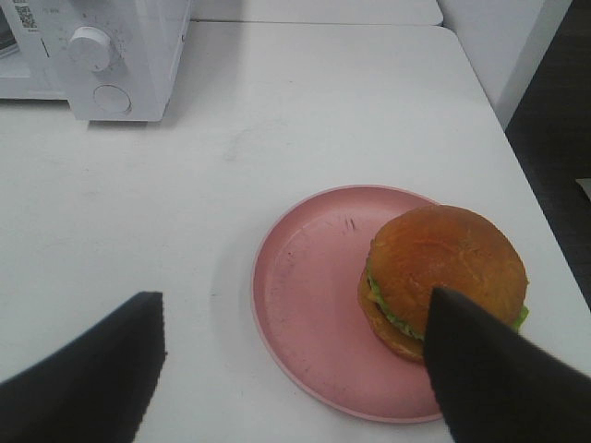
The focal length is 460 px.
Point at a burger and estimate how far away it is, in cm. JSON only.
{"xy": [442, 264], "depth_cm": 30.5}
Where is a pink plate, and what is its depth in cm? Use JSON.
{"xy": [309, 285], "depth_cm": 39.7}
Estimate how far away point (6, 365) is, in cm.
35.1
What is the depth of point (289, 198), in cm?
46.7
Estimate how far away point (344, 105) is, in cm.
56.8
